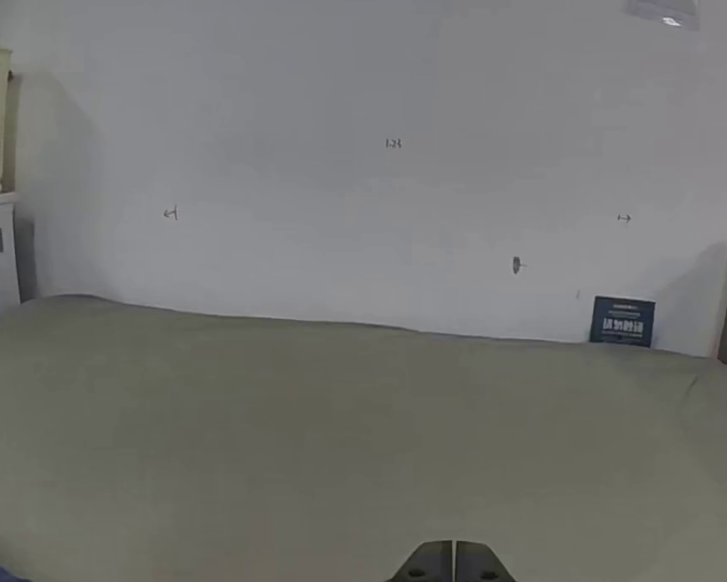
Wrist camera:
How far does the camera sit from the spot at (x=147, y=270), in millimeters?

The z-distance from the camera to the spot at (x=147, y=270) is 1379 mm.

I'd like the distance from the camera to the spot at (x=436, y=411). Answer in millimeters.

In camera coordinates, the spot at (x=436, y=411) has a depth of 737 mm.

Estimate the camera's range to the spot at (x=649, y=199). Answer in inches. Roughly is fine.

Measured from the camera, the spot at (x=649, y=199) is 42 in away.

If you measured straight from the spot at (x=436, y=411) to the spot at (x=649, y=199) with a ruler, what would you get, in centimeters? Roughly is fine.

Between the spot at (x=436, y=411) and the spot at (x=649, y=199), the distance is 82 cm.

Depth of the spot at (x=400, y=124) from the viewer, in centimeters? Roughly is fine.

From where the picture was taken, the spot at (x=400, y=124) is about 116 cm away.

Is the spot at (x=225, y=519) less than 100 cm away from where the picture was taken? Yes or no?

Yes

